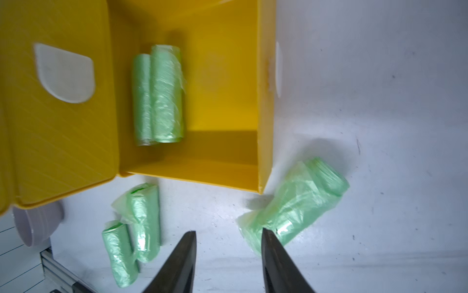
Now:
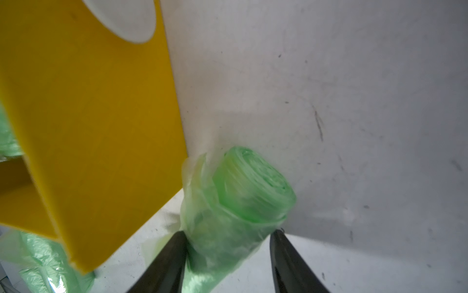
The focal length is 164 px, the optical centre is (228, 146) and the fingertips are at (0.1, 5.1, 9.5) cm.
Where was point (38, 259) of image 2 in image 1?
[137, 218]
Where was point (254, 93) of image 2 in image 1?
[323, 126]
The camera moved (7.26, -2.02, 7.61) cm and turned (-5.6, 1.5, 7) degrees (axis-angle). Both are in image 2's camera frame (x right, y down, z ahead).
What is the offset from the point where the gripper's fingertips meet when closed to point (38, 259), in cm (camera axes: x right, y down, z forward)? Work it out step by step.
Same point in image 1: (137, 218)
Lens distortion: small
Without the rotation = (137, 218) rotated by (5.6, -1.5, -7) degrees = (143, 211)
Parallax in x = 143 − 38 = 105 px
Pixels from centre = 143 − 228 = -85 px
Depth = (focal length × move right − pixels from centre × move ahead) ÷ parallax = (164 × 7.26 − (-85) × 7.61) ÷ 105 = (1190.64 − (-646.85)) ÷ 105 = 1837.49 ÷ 105 = 17.5 cm
Right of the camera ≈ -20.4 cm
Down from the camera ≈ 11.3 cm
From the fingertips = (right, down, depth) − fingertips = (-20.4, 11.3, 17.5) − (0.1, 5.1, 9.5) = (-20.5, 6.2, 8.0) cm
Between the fingers? no
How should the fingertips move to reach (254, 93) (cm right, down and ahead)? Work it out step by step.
Same point in image 1: (323, 126)
Lens distortion: small
Without the rotation = (323, 126) rotated by (5.6, -1.5, -7) degrees = (315, 99)
Parallax in x = 315 − 254 = 61 px
Pixels from centre = 315 − 228 = 87 px
Depth = (focal length × move right − pixels from centre × move ahead) ÷ parallax = (164 × 7.26 − 87 × 7.61) ÷ 61 = (1190.64 − 662.07) ÷ 61 = 528.57 ÷ 61 = 8.7 cm
Right of the camera ≈ 1.3 cm
Down from the camera ≈ -2.6 cm
From the fingertips = (right, down, depth) − fingertips = (1.3, -2.6, 8.7) − (0.1, 5.1, 9.5) = (1.2, -7.7, -0.8) cm
Between the fingers? no
